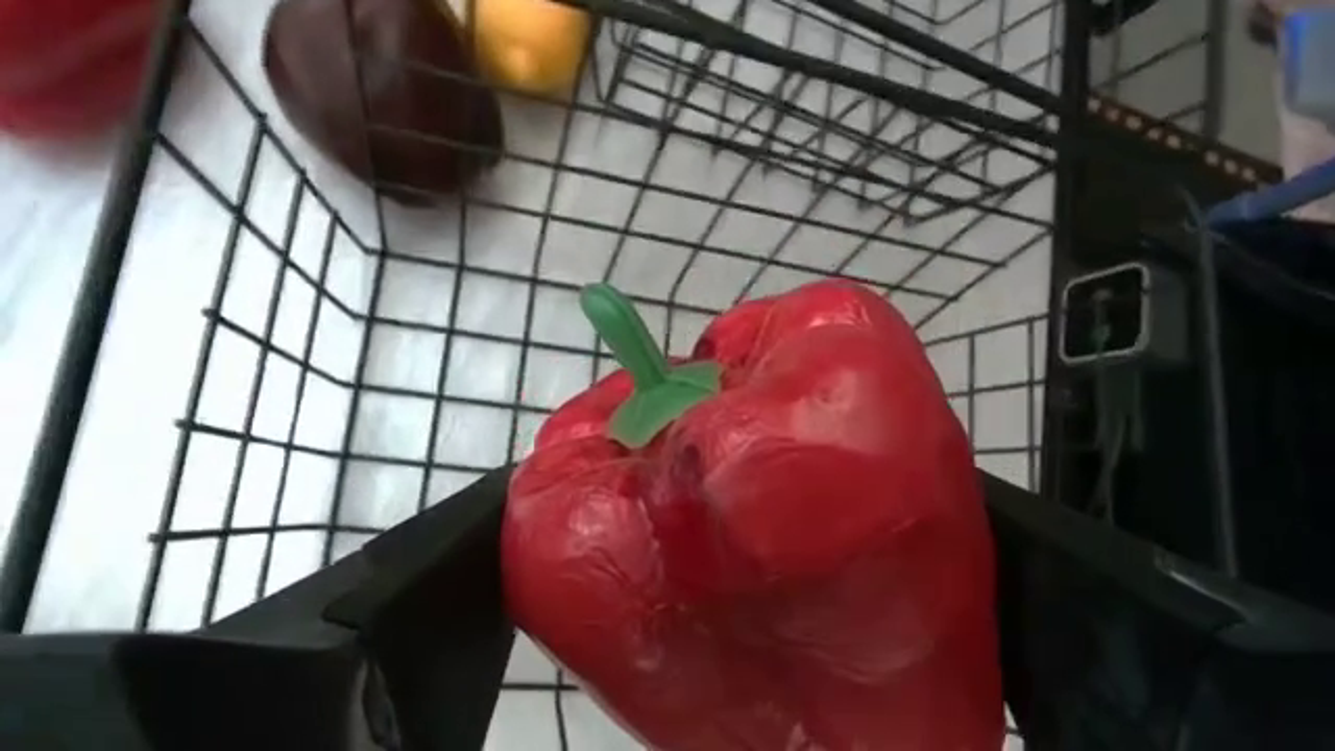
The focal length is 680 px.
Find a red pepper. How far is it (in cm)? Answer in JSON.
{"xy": [754, 520], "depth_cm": 6.9}
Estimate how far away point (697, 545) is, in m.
0.073
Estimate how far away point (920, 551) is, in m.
0.074
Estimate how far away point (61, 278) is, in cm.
23.2
